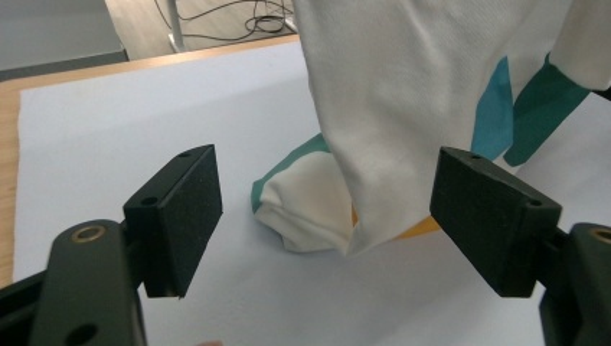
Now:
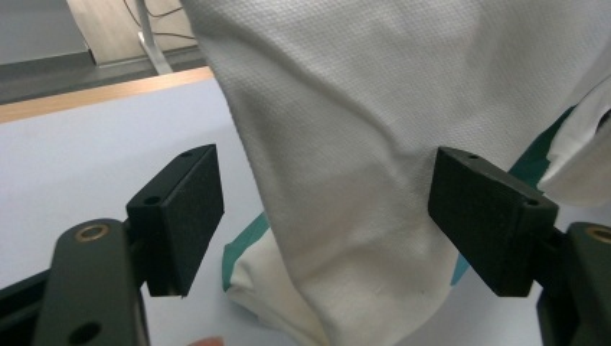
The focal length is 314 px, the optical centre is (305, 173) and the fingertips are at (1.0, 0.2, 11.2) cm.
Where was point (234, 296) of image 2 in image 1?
[262, 216]
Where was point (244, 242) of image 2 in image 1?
[272, 173]
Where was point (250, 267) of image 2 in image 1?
[279, 186]
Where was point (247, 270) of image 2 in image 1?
[276, 189]
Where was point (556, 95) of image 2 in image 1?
out of view
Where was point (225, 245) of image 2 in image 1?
[254, 182]
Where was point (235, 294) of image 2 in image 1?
[263, 214]
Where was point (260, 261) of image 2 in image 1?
[289, 180]
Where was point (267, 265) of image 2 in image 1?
[296, 181]
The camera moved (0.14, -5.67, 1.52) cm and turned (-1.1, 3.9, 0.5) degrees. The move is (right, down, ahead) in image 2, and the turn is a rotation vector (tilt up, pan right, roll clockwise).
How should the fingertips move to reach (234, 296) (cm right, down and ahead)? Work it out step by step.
Same point in image 1: (262, 216)
Lens distortion: small
With the camera's turn undone = (262, 216) rotated by (1.1, -3.9, -0.5) degrees = (240, 211)
Shift in y = 211 − 296 = -85 px
Pixels from centre = 211 − 173 = 38 px
Depth = (focal length × move down − pixels from centre × move ahead) ÷ shift = (314 × (-5.67) − 38 × 1.52) ÷ (-85) = (-1780.38 − 57.76) ÷ (-85) = -1838.14 ÷ (-85) = 21.6 cm
Right of the camera = (x − centre x) × depth ÷ focal length = (234 − 305) × 21.6 ÷ 314 = -4.9 cm
Down from the camera = (y − centre y) × depth ÷ focal length = (296 − 173) × 21.6 ÷ 314 = 8.5 cm
From the fingertips = (right, down, depth) − fingertips = (-4.9, 8.5, 21.6) − (1.0, 0.2, 11.2) = (-5.9, 8.3, 10.4) cm
Between the fingers? no
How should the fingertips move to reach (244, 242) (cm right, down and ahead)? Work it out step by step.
Same point in image 1: (272, 173)
Lens distortion: small
With the camera's turn undone = (272, 173) rotated by (1.1, -3.9, -0.5) degrees = (250, 167)
Shift in y = 167 − 242 = -75 px
Pixels from centre = 167 − 173 = -6 px
Depth = (focal length × move down − pixels from centre × move ahead) ÷ shift = (314 × (-5.67) − (-6) × 1.52) ÷ (-75) = (-1780.38 − (-9.12)) ÷ (-75) = -1771.26 ÷ (-75) = 23.6 cm
Right of the camera = (x − centre x) × depth ÷ focal length = (244 − 305) × 23.6 ÷ 314 = -4.6 cm
Down from the camera = (y − centre y) × depth ÷ focal length = (242 − 173) × 23.6 ÷ 314 = 5.2 cm
From the fingertips = (right, down, depth) − fingertips = (-4.6, 5.2, 23.6) − (1.0, 0.2, 11.2) = (-5.6, 5.0, 12.4) cm
Between the fingers? no
